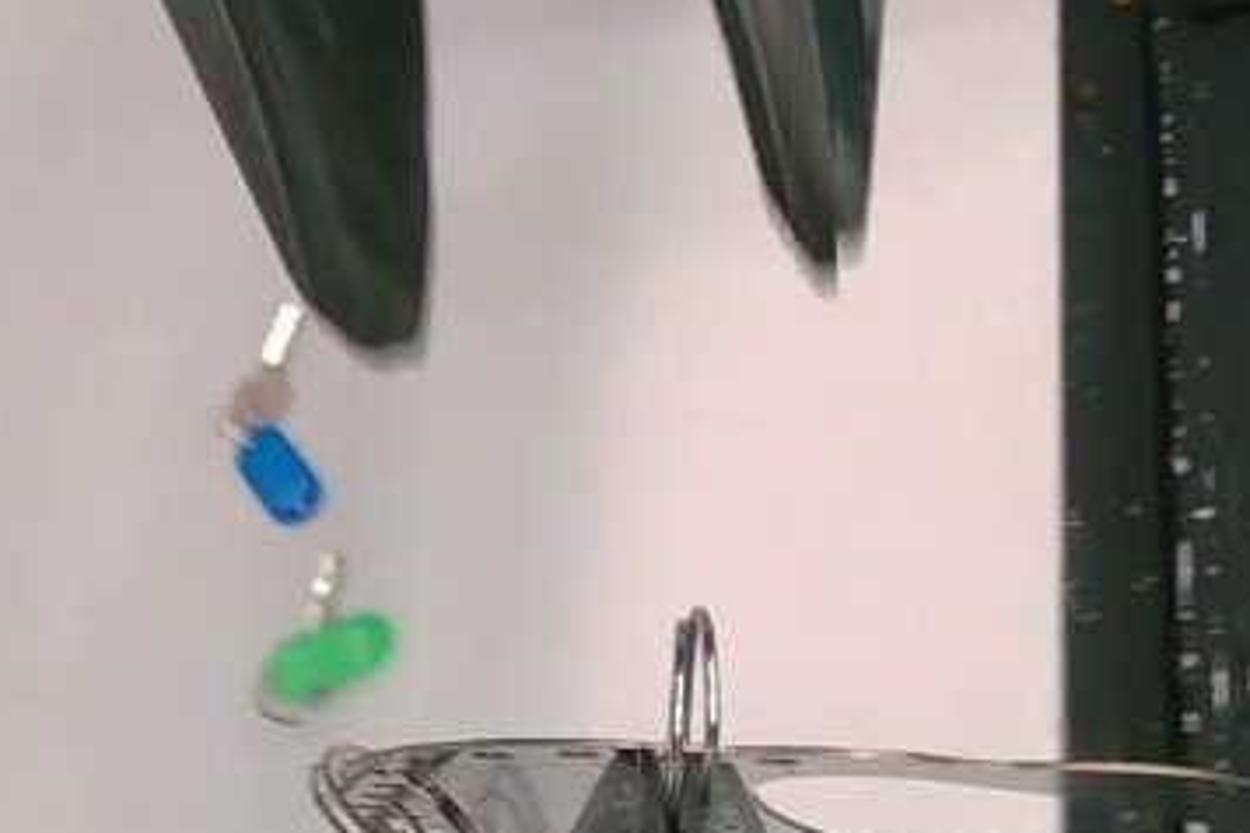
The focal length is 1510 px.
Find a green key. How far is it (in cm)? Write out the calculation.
Pixel: (327, 656)
Edge pixels: (265, 689), (390, 626)
Span in the image = sqrt((390 - 265)^2 + (689 - 626)^2) = 140 px
Physical span: about 5.0 cm
Distance = focal length * physical span / span in the image = 1510 * 5.0 / 140 = 53.9 cm
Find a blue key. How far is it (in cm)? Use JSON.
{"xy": [274, 474], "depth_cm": 56.1}
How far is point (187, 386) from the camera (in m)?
0.60
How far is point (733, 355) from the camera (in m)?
0.52
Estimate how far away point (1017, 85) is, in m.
0.53
